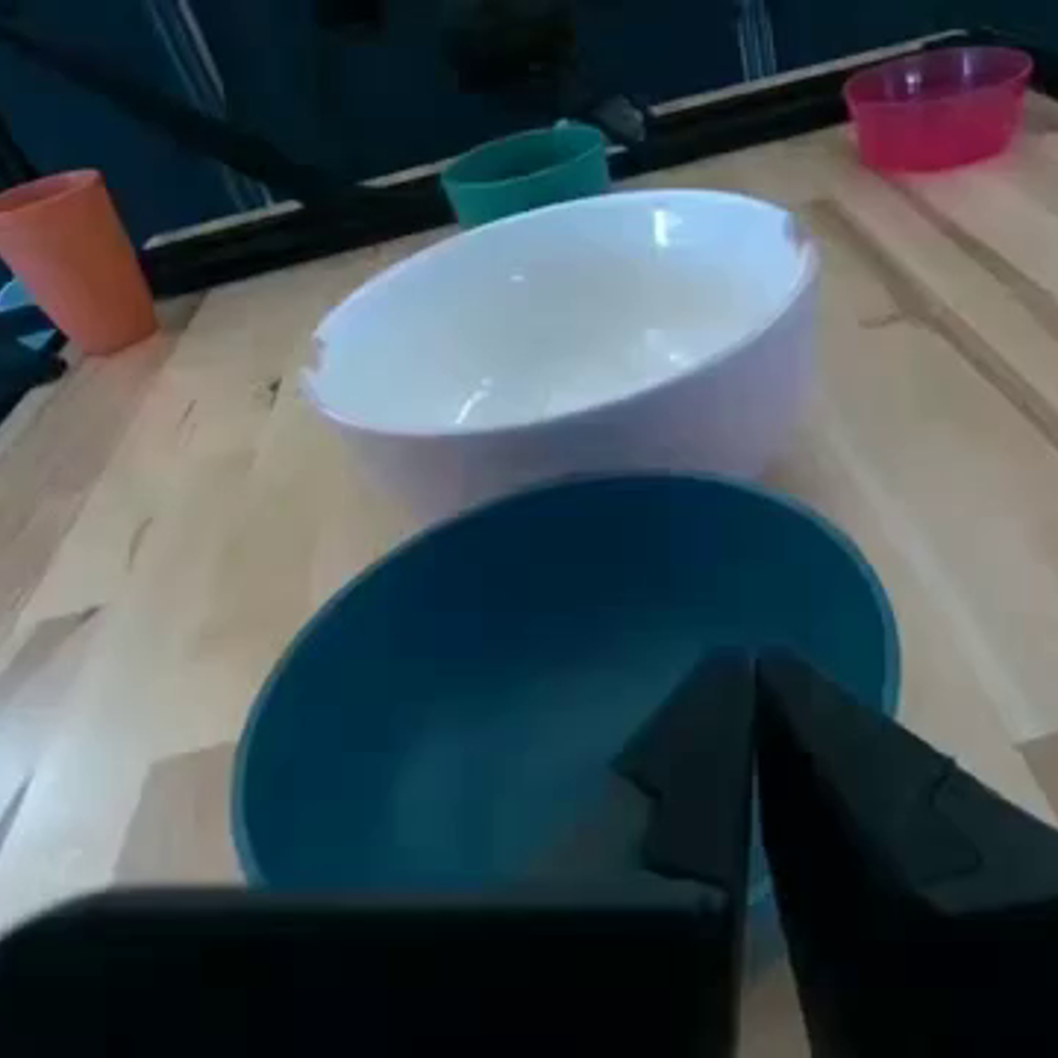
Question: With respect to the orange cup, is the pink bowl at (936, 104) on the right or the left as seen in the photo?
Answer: right

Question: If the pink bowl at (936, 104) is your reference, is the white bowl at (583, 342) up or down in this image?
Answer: down

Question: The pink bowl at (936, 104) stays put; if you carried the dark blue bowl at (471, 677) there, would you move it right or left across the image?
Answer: right

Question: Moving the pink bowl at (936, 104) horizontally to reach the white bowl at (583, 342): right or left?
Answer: left

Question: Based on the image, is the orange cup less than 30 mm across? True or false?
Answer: false

